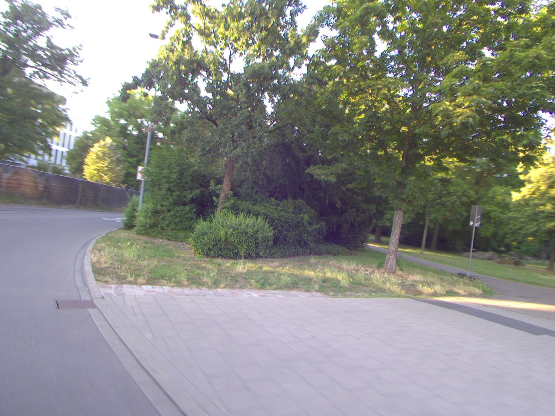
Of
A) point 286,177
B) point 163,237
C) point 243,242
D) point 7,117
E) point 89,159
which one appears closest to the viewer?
point 243,242

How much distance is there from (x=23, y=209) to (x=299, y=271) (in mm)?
19950

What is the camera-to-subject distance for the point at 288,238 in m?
13.0

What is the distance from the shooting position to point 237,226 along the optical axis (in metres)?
10.5

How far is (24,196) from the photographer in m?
22.5

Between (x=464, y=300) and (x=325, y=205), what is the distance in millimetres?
9222

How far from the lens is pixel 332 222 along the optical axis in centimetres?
1759

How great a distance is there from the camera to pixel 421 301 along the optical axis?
8522 millimetres

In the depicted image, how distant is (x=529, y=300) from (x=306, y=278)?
7.35 metres

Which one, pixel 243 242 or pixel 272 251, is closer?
pixel 243 242

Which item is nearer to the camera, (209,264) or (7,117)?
(209,264)

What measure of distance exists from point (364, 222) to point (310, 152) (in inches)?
180

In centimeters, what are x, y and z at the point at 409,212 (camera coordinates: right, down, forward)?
(467, 17, 1228)

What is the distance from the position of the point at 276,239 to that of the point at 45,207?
19694mm

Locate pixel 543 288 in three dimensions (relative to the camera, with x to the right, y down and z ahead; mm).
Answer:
(11178, 3290, 14628)

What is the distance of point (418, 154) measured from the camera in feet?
36.6

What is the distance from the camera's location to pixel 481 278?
1532 cm

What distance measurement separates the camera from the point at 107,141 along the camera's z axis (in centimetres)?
3513

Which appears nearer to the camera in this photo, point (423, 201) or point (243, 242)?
point (243, 242)

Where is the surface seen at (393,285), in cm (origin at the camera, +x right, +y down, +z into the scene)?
(325, 211, 964)

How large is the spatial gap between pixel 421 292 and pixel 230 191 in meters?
8.56

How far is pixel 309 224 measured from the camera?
14294 millimetres

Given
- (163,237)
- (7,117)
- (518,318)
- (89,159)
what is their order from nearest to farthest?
(518,318) → (163,237) → (7,117) → (89,159)
